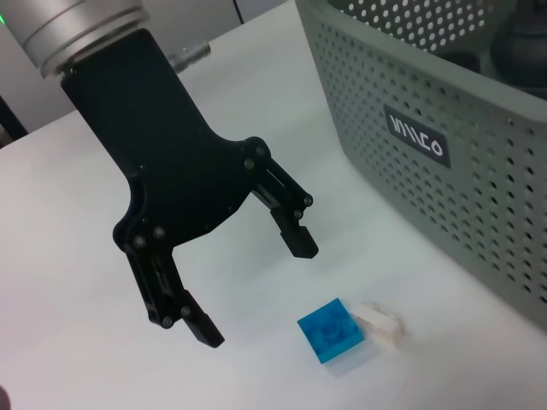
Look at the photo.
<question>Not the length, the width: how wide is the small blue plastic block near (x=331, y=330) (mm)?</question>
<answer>30 mm.</answer>
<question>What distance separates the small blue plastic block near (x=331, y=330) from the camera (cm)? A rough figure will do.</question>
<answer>32 cm.</answer>
